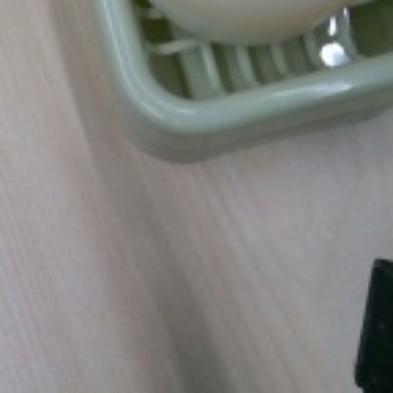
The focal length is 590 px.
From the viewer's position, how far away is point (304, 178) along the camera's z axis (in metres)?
0.175

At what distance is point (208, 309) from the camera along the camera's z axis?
6.65 inches

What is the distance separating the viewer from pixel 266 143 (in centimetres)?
17.3

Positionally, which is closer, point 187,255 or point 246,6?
point 246,6

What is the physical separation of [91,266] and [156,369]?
0.115 ft

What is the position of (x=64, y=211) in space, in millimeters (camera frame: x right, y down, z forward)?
(-38, 4, 167)

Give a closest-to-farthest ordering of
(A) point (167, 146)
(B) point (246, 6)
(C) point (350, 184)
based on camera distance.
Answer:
(B) point (246, 6)
(A) point (167, 146)
(C) point (350, 184)

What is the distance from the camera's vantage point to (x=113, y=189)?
0.555 ft

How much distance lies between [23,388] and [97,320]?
0.096 feet

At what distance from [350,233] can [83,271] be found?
76 mm

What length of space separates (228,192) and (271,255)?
2.2 centimetres

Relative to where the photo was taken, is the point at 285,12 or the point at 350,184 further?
the point at 350,184

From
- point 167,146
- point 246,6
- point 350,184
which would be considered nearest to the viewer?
point 246,6

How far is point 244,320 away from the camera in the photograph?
0.557 feet

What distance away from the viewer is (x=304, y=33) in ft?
0.482

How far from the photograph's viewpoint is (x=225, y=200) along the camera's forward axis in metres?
0.172

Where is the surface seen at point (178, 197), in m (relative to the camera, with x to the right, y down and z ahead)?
(-0.006, 0.001, 0.171)

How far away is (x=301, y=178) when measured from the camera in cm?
17.5

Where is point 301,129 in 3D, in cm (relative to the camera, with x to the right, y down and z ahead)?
(2.7, -1.8, 16.9)

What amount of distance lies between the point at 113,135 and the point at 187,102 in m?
0.037

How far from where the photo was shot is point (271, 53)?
0.160 metres

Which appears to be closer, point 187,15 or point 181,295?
point 187,15

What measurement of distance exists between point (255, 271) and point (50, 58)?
8.5cm
